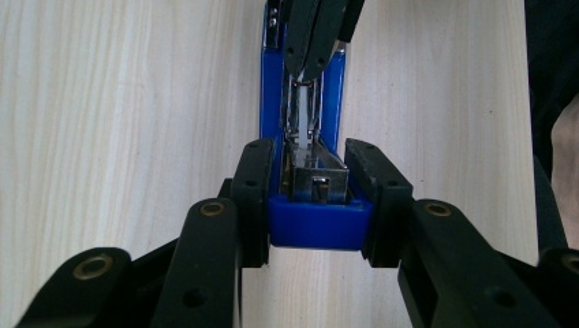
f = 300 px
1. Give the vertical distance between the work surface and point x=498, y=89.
0.0 centimetres.
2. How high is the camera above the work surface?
19.6 centimetres.
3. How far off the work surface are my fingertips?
8.5 centimetres.
